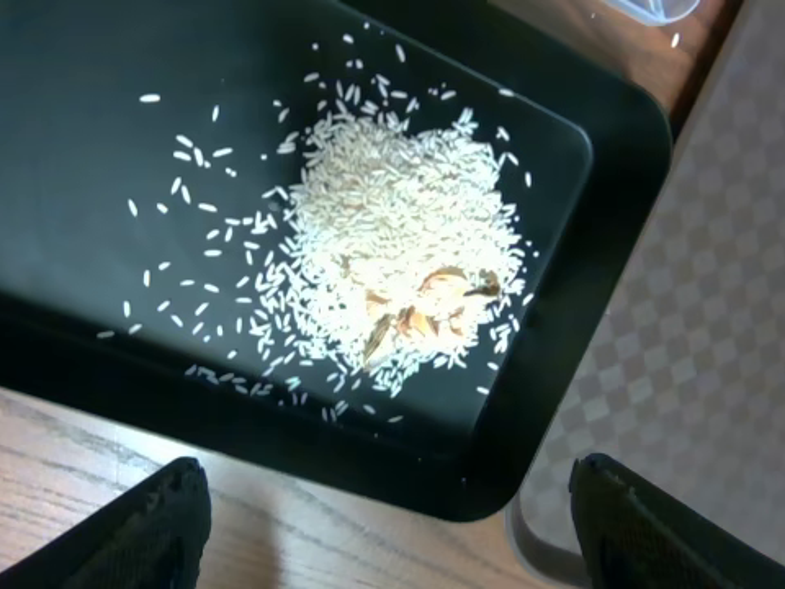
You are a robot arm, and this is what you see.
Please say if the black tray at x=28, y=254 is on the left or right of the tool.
left
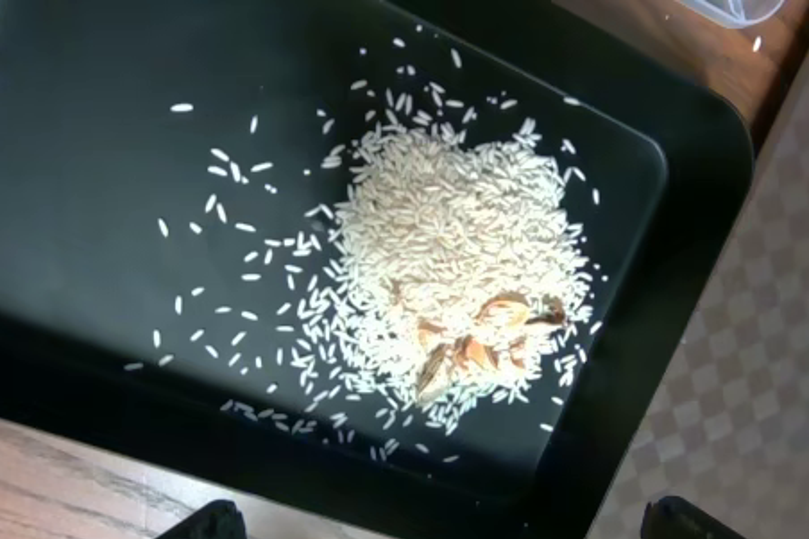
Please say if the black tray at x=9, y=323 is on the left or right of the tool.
left
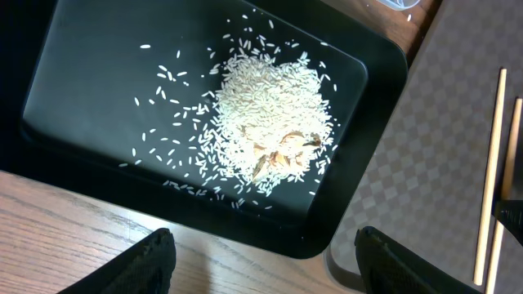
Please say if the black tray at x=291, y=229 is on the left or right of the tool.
right
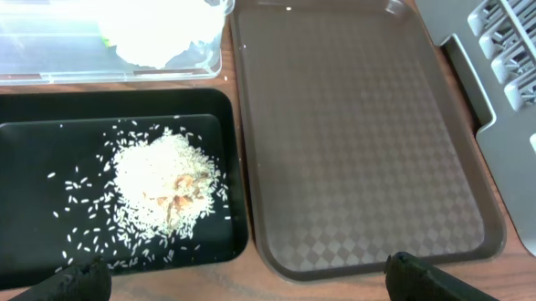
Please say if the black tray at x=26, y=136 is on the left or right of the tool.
left
